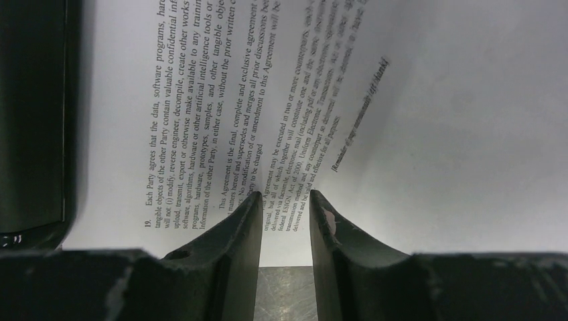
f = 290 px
Prompt: Depth reading at the surface at (418, 33)? [inches] Format: JSON
Response: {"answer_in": 5.5}

Prompt: Of the surface at (7, 117) and the surface at (387, 159), which has the smaller depth? Format: JSON
Response: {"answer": "surface at (7, 117)"}

Prompt: How far is the surface at (401, 206) from where the picture was taken? [inches] Format: JSON
Response: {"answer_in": 7.1}

Prompt: Length of the straight line joining the surface at (294, 137) and the surface at (387, 159)? [inches] Format: JSON
Response: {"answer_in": 2.3}

Prompt: Where along the depth axis is the surface at (287, 278), counting from the camera? [inches] Format: JSON
Response: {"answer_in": 7.0}

